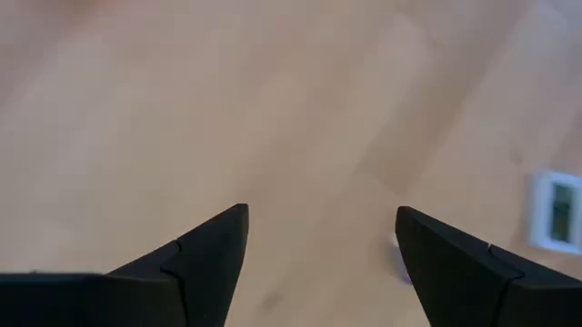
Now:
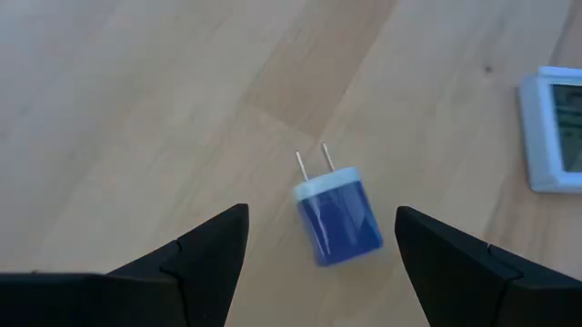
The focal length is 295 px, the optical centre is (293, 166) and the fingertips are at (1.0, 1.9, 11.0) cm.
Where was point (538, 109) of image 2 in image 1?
[542, 198]
